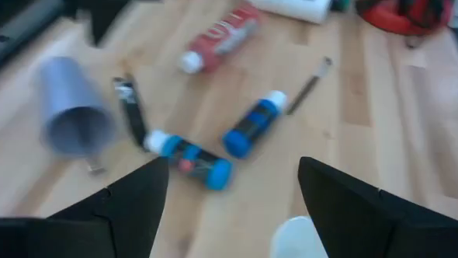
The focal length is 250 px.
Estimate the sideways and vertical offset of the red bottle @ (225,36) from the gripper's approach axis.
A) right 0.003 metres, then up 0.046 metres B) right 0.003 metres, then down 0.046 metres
A)
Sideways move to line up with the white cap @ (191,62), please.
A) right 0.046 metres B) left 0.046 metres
B)
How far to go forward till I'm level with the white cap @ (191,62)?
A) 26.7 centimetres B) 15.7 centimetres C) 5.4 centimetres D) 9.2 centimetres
A)
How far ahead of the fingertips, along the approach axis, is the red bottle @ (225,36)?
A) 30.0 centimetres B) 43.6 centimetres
A)
